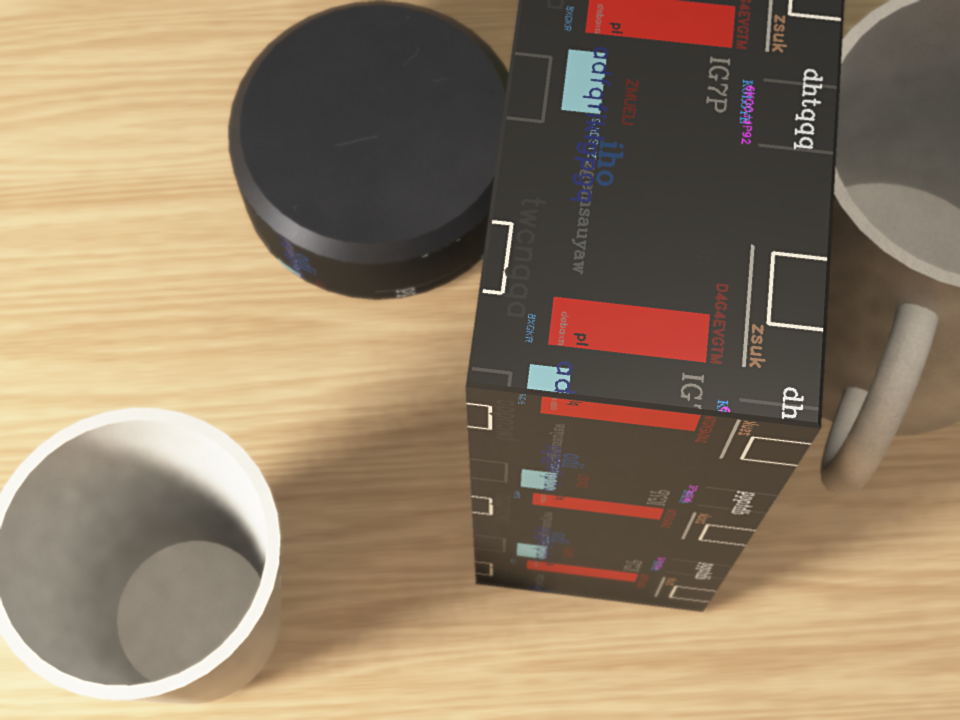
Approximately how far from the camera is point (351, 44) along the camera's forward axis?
0.459 metres

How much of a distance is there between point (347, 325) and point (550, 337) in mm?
190

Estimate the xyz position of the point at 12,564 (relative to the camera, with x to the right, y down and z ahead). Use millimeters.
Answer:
(-109, 48, 368)

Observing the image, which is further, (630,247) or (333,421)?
(333,421)

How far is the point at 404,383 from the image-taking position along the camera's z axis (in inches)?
18.11

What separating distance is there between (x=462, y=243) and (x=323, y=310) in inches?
1.97

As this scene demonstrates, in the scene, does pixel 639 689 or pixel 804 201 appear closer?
pixel 804 201

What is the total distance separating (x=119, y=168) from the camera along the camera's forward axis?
48.5cm

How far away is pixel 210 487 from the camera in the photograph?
40.0cm

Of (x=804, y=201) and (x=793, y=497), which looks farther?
(x=793, y=497)

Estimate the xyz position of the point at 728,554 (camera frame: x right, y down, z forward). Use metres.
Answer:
(0.058, 0.046, 0.371)

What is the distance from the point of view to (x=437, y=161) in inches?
17.54

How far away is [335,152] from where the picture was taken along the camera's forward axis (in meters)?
0.447

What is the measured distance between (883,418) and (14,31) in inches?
11.86

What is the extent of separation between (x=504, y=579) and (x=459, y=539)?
2.2cm

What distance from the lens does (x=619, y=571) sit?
40.2cm

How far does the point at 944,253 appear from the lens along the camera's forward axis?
1.537 ft
